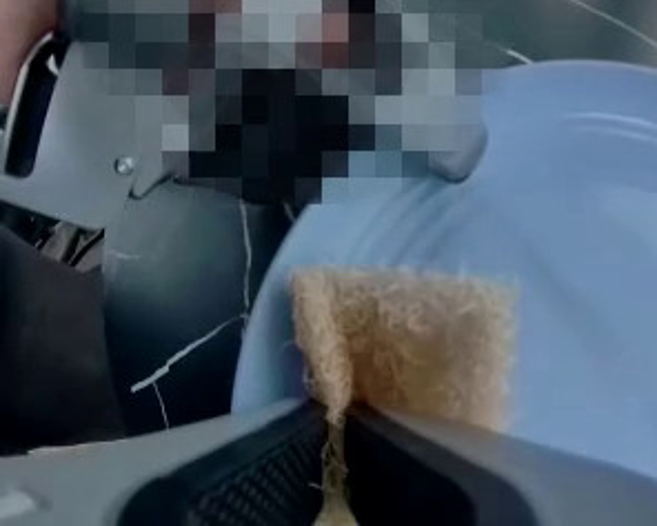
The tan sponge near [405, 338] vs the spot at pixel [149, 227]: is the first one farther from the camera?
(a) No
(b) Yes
(a) No

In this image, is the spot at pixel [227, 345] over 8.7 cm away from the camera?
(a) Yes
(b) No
(a) Yes

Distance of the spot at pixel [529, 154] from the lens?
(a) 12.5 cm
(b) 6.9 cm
(a) 12.5 cm

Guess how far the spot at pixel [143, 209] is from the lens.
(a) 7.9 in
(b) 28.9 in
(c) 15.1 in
(a) 7.9 in

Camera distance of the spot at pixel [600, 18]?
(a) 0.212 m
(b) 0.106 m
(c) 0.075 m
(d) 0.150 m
(d) 0.150 m

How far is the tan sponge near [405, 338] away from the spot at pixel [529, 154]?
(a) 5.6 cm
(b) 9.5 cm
(b) 9.5 cm

